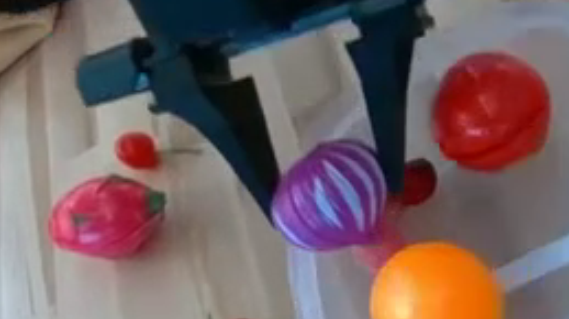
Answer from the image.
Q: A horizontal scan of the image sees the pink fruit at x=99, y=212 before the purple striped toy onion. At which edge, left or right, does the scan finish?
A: right
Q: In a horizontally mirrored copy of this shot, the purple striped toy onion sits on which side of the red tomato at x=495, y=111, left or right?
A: right
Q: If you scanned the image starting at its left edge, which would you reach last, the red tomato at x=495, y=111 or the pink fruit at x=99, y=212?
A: the red tomato
